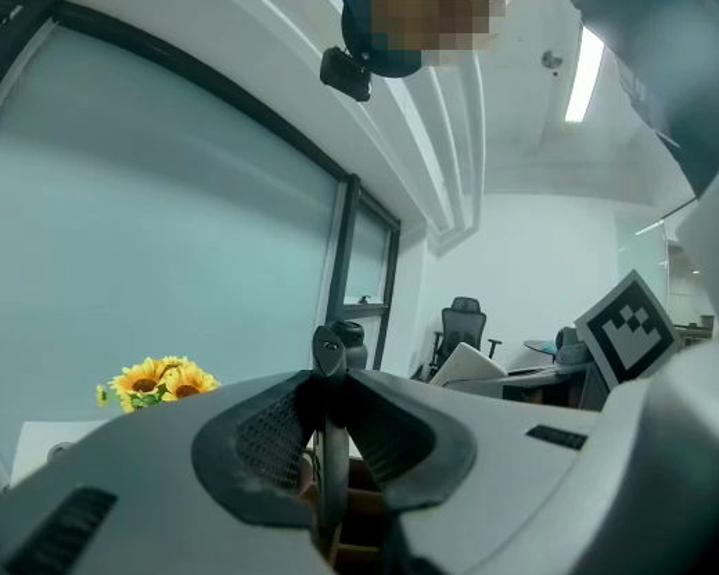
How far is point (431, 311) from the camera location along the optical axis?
2.780 meters

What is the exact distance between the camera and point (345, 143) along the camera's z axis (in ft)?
2.967

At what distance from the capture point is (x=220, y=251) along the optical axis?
673 millimetres

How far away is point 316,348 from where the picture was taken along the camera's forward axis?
0.358ft

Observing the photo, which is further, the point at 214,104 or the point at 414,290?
the point at 414,290

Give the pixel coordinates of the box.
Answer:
(358,507)

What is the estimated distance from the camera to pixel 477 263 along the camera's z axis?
2.581 metres

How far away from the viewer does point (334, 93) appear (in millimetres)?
589

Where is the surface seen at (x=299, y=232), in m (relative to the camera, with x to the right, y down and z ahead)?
(-0.303, -0.283, 1.018)

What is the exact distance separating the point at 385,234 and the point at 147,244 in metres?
1.799

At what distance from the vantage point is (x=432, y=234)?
2.323 m

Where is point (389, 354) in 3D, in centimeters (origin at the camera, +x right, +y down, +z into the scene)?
(29.7, 63.9, 201.1)

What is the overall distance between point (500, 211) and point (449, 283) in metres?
1.186

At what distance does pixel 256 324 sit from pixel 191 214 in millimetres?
538

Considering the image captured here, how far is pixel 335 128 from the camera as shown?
0.791 m

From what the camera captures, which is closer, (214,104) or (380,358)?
(214,104)

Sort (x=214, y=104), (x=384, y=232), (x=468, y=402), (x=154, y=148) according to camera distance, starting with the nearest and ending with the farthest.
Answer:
1. (x=468, y=402)
2. (x=154, y=148)
3. (x=214, y=104)
4. (x=384, y=232)

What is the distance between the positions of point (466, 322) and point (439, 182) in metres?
1.524
